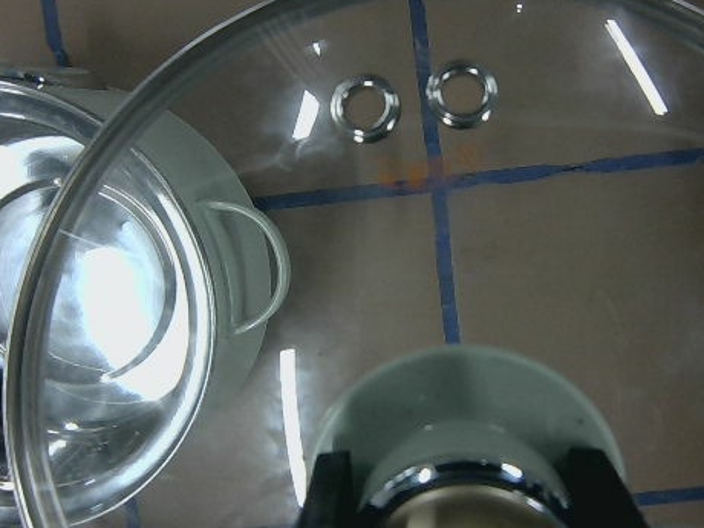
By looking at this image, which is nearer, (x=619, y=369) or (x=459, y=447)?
(x=459, y=447)

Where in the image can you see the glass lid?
(554, 202)

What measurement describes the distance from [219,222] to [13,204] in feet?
0.538

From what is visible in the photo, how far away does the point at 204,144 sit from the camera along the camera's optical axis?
1.347 ft

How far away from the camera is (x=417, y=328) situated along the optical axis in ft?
1.625

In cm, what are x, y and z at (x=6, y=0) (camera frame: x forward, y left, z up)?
(48.4, 22.9, 17.5)

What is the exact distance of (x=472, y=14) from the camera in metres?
0.421

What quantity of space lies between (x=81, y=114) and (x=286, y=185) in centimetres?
15.7

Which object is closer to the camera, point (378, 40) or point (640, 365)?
point (378, 40)

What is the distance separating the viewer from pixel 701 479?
0.494 meters

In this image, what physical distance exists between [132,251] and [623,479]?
0.390 m

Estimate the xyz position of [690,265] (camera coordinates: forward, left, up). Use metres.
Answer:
(0.469, -0.230, -0.001)

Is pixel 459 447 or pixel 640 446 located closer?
pixel 459 447

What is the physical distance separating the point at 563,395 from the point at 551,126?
339 mm

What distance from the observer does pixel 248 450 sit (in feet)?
1.715

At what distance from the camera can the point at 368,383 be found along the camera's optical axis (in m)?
0.161

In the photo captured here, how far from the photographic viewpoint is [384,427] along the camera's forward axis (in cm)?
15.4

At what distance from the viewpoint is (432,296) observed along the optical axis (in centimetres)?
49.0
